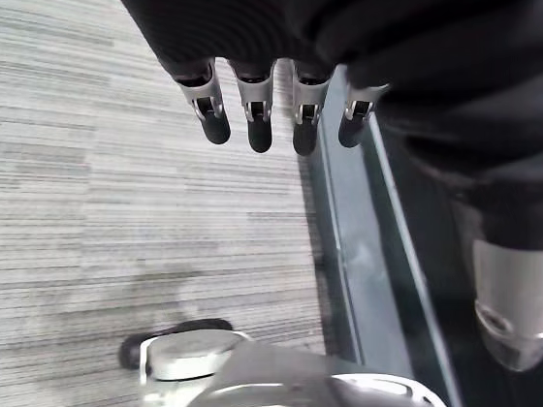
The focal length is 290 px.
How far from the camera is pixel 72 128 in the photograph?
601mm

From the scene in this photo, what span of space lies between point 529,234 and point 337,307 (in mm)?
513

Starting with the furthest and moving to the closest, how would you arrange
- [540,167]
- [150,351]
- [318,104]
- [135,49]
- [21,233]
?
[135,49], [21,233], [150,351], [318,104], [540,167]

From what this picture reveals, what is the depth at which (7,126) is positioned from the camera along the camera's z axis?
56.4 cm

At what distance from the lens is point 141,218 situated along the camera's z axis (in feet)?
1.872

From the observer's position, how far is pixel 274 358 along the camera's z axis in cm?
20.7

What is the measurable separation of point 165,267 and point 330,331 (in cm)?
34.9

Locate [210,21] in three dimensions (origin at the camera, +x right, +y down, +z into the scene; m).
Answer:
(-0.014, -0.043, 0.074)

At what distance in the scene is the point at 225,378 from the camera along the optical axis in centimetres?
16.3

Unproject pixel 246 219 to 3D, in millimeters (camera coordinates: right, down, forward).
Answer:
(-52, 35, 632)

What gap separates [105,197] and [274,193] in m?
0.332

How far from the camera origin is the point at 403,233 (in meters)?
0.572

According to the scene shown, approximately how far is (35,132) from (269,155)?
44.6 cm

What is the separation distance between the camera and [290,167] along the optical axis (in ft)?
2.358

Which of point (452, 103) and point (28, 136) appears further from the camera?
point (28, 136)

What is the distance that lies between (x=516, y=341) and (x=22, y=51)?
2.828 ft

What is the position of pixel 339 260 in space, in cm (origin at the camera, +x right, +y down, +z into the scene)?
(12.5, 10.4, 52.5)

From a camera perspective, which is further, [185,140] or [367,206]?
[185,140]

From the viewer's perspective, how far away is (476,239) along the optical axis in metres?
0.080

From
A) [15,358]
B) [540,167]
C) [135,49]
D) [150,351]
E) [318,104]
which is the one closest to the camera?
[540,167]

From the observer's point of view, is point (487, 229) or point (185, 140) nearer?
point (487, 229)

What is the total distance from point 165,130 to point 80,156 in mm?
164

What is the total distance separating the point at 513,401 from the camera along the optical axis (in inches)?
19.87
